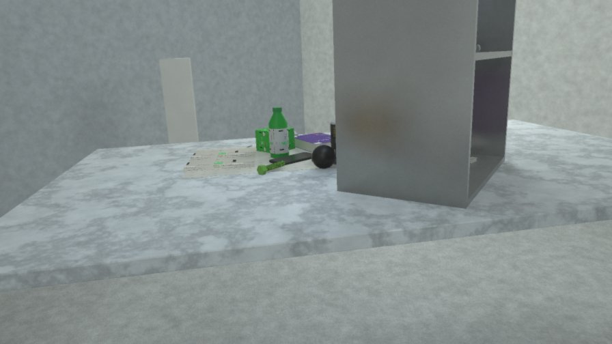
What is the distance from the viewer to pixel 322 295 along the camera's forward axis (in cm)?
211.1

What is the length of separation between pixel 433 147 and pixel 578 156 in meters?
0.638

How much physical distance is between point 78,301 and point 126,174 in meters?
1.230

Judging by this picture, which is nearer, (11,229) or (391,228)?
(391,228)

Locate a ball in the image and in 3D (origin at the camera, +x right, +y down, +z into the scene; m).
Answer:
(323,156), at (0.047, -0.042, 1.198)

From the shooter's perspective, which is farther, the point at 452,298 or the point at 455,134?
the point at 452,298

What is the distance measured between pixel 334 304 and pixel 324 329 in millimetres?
194

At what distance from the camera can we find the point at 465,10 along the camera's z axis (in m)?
0.794

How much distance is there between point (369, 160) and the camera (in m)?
0.965

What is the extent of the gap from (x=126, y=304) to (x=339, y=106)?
1659 mm

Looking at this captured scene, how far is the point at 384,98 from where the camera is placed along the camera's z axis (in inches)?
35.99

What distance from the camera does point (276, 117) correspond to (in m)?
1.368

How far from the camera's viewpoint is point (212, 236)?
791 mm

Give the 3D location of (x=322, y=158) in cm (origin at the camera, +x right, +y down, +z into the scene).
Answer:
(4.3, -3.8, 119.9)

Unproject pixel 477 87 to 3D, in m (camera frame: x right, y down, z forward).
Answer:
(0.473, -0.235, 1.228)

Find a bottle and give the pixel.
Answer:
[278, 134]

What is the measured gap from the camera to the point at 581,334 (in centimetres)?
175.0

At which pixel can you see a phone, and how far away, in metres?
[293, 158], 1.340 metres

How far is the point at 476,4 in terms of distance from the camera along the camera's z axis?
2.565 ft

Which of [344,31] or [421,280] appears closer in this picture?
[344,31]
